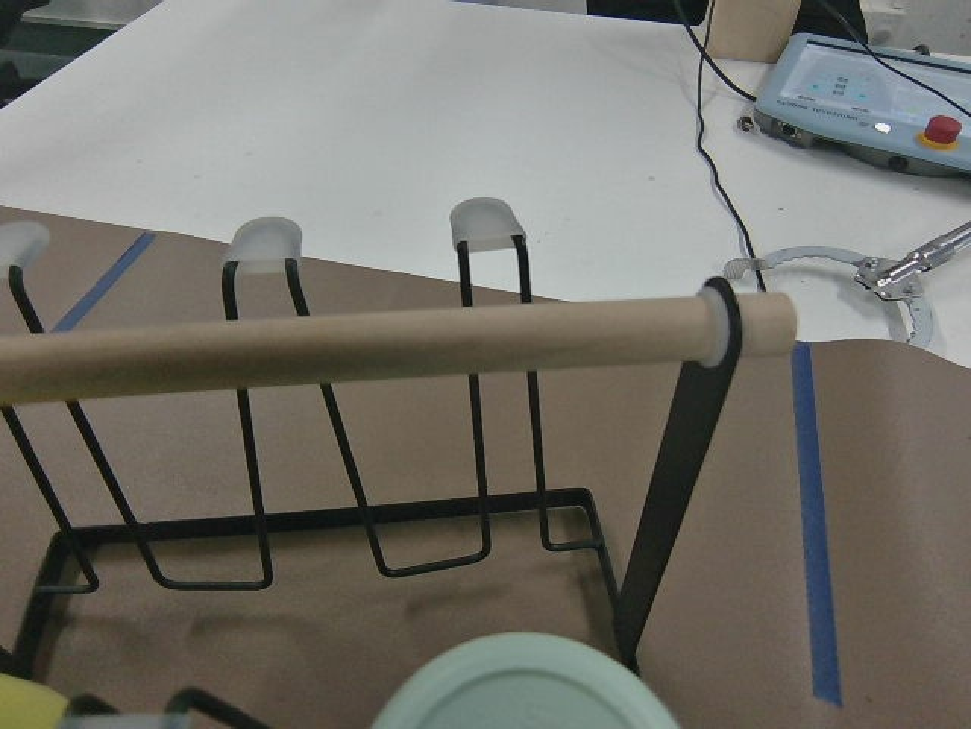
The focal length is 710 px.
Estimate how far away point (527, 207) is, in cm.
65.9
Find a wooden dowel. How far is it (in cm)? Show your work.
Pixel: (220, 356)
Opposite edges: (354, 315), (358, 379)
Span in the image = sqrt((358 - 354)^2 + (379 - 315)^2) = 64 px
Physical span ≈ 1.3 cm
Depth = focal length * physical span / span in the image = 710 * 1.3 / 64 = 14.4 cm
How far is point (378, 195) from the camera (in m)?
0.671
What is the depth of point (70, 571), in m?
0.295
